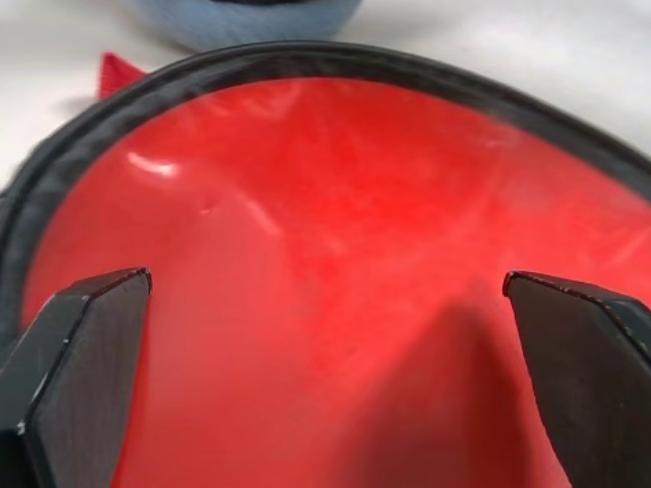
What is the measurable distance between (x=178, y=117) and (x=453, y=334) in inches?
3.21

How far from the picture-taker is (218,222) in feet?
0.41

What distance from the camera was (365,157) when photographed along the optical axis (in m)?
0.14

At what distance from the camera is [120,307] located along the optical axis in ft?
0.28

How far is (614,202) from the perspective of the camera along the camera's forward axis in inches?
6.06

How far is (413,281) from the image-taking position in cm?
12.6

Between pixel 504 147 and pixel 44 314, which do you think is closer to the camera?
pixel 44 314

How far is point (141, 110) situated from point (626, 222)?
13.0 centimetres

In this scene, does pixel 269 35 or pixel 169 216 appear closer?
pixel 169 216

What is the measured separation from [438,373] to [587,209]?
7.2cm

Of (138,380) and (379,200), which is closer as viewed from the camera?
(138,380)

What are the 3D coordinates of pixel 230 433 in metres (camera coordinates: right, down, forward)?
(-0.017, 0.034, 0.097)

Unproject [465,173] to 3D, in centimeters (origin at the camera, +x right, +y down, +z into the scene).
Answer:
(3.8, -1.9, 15.0)

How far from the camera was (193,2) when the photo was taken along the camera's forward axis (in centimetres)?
16.5

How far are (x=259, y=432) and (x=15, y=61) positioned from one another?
14.5 cm

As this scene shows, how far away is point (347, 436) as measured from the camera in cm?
10.1

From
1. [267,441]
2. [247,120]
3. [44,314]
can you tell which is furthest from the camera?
[247,120]

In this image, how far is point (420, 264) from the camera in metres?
0.13

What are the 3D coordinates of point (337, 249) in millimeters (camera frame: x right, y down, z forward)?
(3, 1, 127)

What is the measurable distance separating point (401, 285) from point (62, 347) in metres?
0.08

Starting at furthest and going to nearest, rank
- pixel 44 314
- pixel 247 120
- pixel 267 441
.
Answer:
pixel 247 120 → pixel 267 441 → pixel 44 314

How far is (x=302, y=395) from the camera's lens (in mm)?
104

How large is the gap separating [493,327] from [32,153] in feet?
0.34
